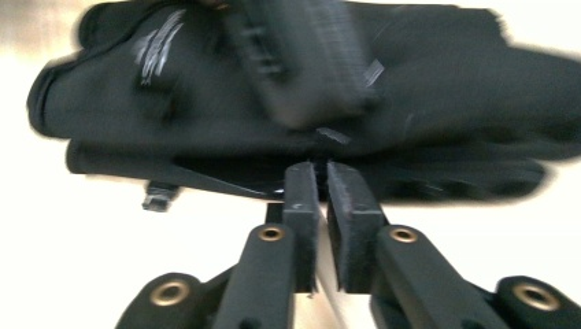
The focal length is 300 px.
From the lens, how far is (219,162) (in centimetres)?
12.1

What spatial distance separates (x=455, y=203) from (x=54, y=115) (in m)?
0.17

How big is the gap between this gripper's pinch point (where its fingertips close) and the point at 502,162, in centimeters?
7.4

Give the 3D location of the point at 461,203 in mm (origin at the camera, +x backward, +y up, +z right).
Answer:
(-109, -15, 63)

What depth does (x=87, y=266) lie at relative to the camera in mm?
117

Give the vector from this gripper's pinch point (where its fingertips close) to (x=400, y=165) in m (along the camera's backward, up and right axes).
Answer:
(-0.005, 0.006, 0.035)

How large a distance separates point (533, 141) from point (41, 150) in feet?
0.70

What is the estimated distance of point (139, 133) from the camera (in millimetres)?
119

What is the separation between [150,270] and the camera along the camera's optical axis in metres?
0.10

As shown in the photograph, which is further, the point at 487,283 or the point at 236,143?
the point at 236,143

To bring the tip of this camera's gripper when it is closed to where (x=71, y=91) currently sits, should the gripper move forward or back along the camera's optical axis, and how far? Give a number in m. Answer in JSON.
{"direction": "forward", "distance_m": 0.019}

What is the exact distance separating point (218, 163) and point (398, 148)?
71 millimetres

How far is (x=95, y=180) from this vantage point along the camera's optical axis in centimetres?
12.5

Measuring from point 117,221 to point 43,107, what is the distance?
0.197 feet

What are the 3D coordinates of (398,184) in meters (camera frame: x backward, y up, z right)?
(-0.111, -0.008, 0.040)

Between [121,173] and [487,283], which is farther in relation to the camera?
[121,173]

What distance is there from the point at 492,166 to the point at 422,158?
0.083 feet

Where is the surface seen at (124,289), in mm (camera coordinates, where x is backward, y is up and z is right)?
(-106, -45, -59)

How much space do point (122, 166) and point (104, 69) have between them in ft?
0.16

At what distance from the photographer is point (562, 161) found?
0.380 ft

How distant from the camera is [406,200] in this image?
11.3 cm

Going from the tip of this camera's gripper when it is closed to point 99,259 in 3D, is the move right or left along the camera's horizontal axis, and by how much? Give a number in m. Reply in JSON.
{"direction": "left", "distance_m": 0.085}

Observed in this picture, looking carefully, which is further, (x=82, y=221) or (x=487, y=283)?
(x=82, y=221)

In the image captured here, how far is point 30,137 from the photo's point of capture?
144 mm

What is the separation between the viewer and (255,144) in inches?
4.48
